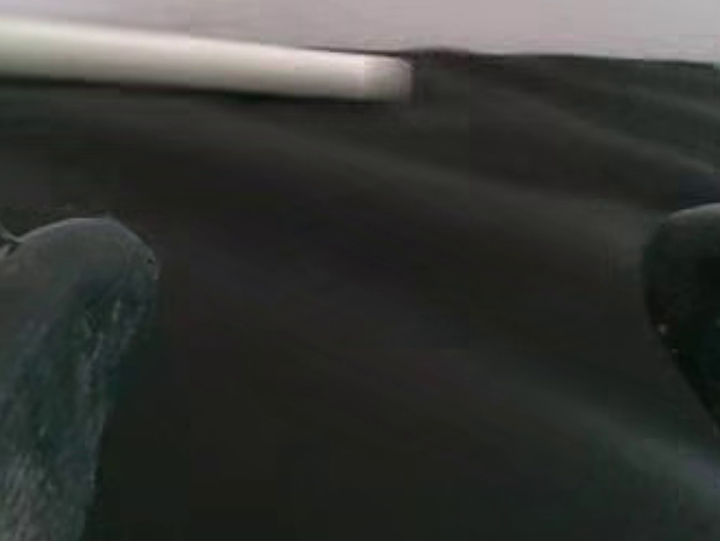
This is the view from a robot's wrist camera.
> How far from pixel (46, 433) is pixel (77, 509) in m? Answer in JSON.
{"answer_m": 0.011}
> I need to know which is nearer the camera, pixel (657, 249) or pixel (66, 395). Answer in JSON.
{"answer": "pixel (66, 395)"}
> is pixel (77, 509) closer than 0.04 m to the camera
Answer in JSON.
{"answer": false}
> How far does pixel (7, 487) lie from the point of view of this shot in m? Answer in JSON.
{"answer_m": 0.066}
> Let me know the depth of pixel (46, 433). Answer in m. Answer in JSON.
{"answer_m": 0.072}
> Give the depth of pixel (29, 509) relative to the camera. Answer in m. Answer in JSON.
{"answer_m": 0.070}
